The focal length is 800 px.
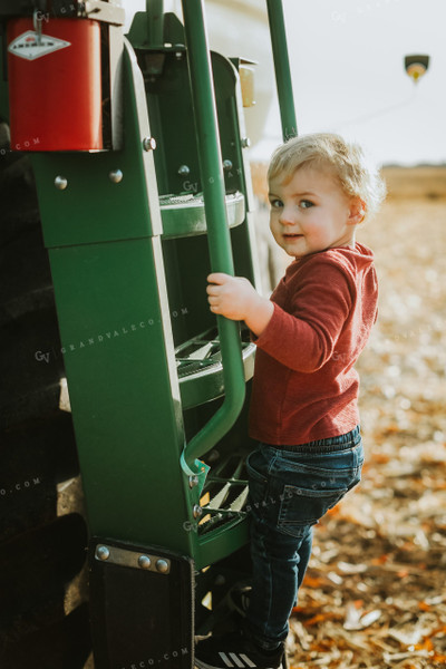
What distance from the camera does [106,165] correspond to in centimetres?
142

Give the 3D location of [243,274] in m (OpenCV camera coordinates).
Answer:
(0.05, -0.15, 2.05)

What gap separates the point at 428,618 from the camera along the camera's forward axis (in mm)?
2492

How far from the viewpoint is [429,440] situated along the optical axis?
400 cm

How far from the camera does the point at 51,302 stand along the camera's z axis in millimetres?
1648

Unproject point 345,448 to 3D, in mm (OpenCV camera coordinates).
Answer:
(260, 244, 1697)

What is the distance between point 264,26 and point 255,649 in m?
2.10

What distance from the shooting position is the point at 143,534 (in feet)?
5.19

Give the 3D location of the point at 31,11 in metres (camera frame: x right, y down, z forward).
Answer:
(-0.30, -0.51, 1.26)

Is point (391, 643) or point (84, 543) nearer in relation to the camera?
point (84, 543)

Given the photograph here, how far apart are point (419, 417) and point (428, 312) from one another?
9.52 feet

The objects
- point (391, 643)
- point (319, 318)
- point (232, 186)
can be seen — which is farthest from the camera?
point (391, 643)

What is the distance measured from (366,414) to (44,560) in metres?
3.07

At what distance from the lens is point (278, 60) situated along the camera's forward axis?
1.98 m

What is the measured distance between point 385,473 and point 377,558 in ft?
2.50

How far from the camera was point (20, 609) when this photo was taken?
1.58 meters

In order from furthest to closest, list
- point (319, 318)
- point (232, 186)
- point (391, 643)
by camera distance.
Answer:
1. point (391, 643)
2. point (232, 186)
3. point (319, 318)

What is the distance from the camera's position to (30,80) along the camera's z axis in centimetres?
129

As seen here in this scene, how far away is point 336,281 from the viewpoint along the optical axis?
1556 mm

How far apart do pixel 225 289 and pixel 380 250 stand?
9333mm

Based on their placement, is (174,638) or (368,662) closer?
(174,638)

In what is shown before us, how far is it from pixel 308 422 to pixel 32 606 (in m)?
0.66

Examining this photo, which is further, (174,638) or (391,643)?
(391,643)
